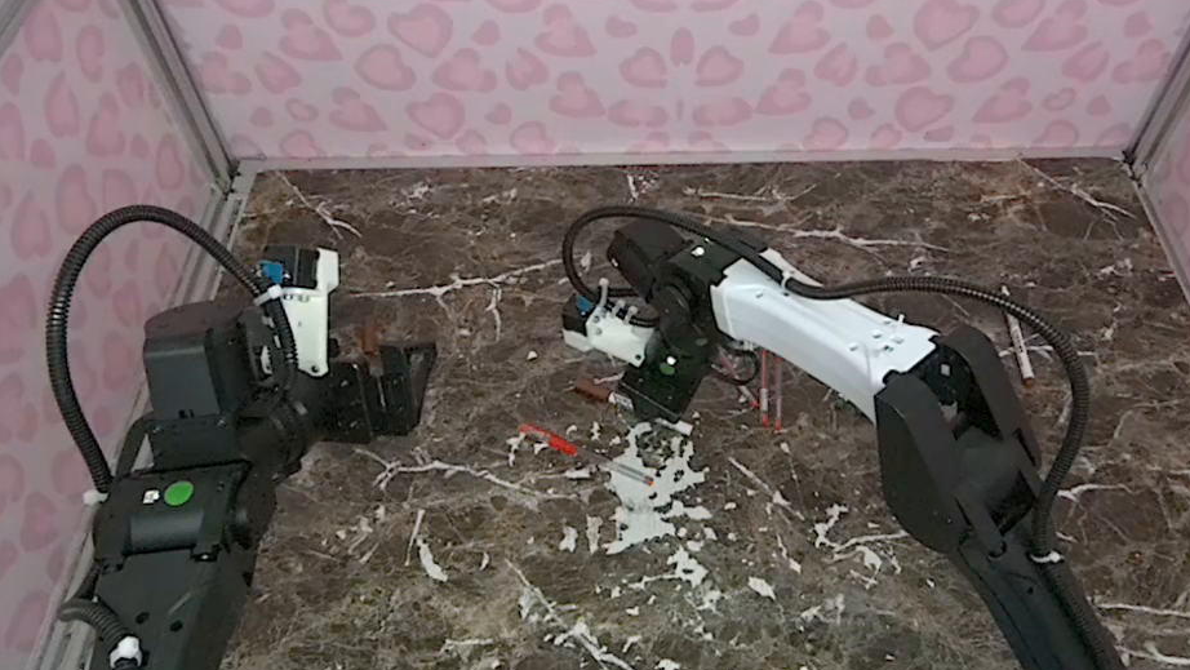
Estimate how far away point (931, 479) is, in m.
0.608
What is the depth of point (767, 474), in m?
0.956
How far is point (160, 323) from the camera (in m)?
0.593
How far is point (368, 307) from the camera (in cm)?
109.7
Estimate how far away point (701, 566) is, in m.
0.900
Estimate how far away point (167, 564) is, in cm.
50.8
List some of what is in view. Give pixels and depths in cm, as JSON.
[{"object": "red pen lying alone", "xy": [529, 429], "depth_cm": 98.5}]
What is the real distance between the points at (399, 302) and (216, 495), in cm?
56.9
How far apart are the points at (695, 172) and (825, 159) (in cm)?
16.7
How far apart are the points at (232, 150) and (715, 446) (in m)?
0.742
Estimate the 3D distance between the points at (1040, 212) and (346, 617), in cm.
89.8
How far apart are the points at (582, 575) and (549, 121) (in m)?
0.572
